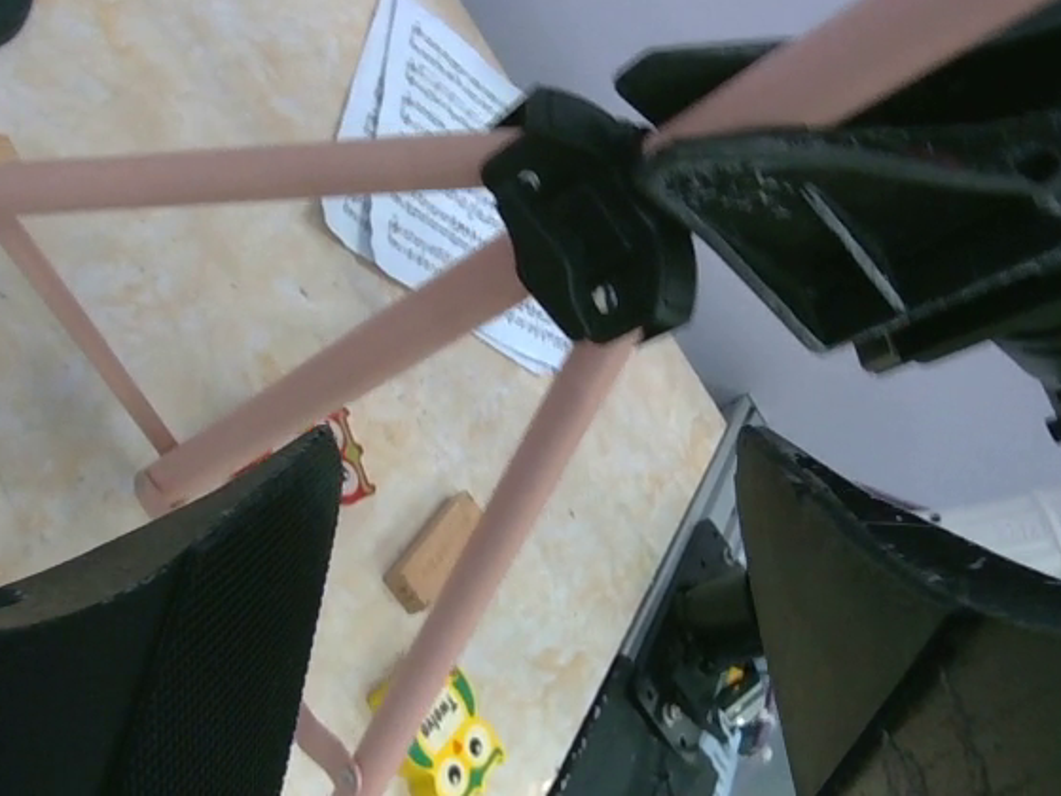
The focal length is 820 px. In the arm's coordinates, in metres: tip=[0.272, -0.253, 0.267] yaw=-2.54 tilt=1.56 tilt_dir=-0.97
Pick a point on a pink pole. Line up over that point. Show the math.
Pink pole: pixel (593, 364)
Going straight down, the gripper lands at: (35, 717)
Error right in the image ~ 0.024 m
Error up in the image ~ 0.036 m
Image right, in the arm's axes = (cos(yaw), sin(yaw)) = (cos(-2.54), sin(-2.54)) = (-0.824, -0.566)
Image up, in the arm's axes = (-sin(yaw), cos(yaw)) = (0.566, -0.824)
Move = error right * image right + error up * image up = 0.024 * (-0.824, -0.566) + 0.036 * (0.566, -0.824) = (0.001, -0.043) m
Target = tip + move = (0.272, -0.253) + (0.001, -0.043) = (0.273, -0.296) m
Distance to move = sqrt(0.001**2 + (-0.043)**2) = 0.043 m
Already lined up (within 0.02 m)? 0.043 >= 0.02, so no
